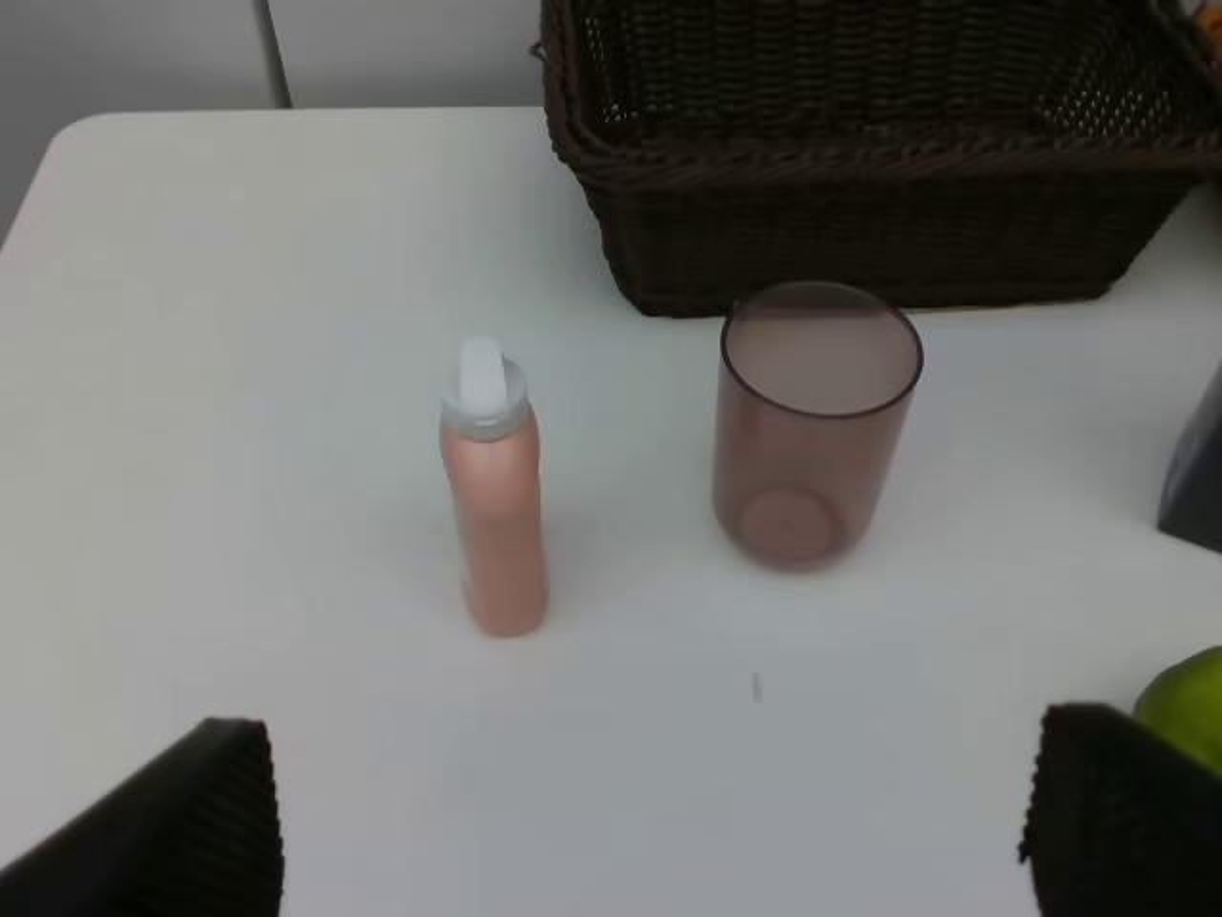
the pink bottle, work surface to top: 11.5 cm.
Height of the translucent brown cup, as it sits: 10.0 cm.
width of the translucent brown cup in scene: 6.2 cm.
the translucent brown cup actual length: 10.7 cm.
